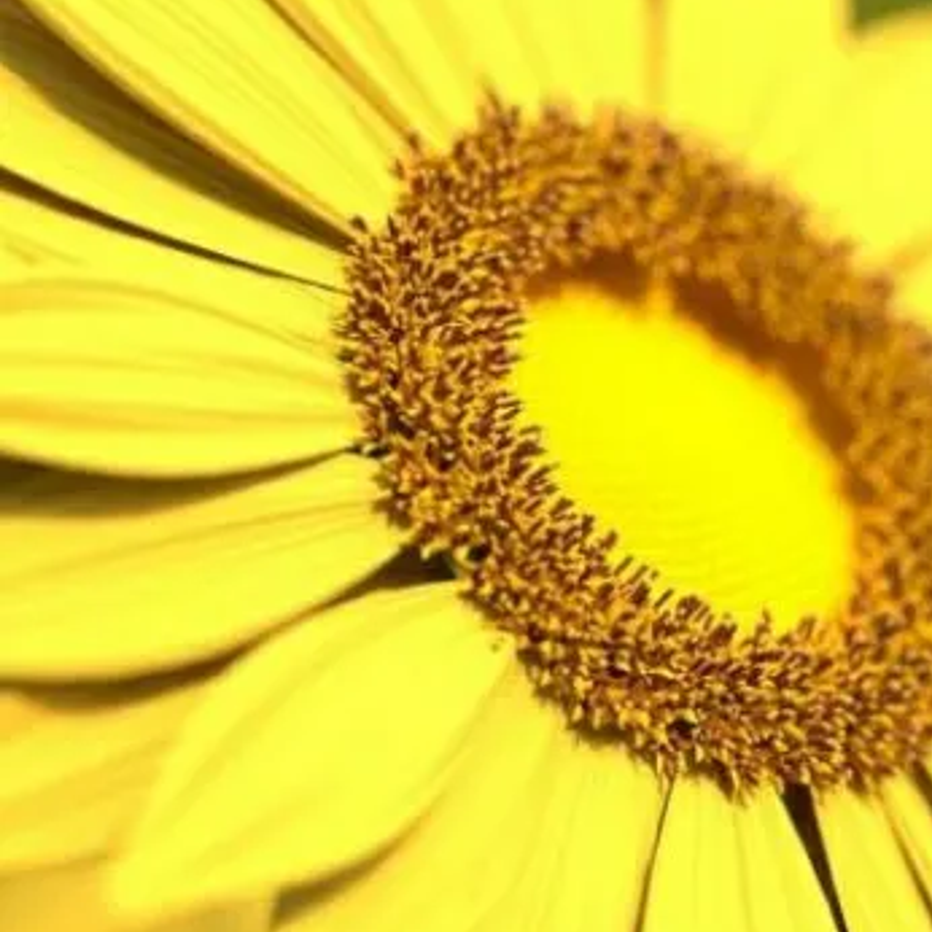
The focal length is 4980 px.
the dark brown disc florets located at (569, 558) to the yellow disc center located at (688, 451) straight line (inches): 2
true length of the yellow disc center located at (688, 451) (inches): 2
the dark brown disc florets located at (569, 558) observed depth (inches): 20
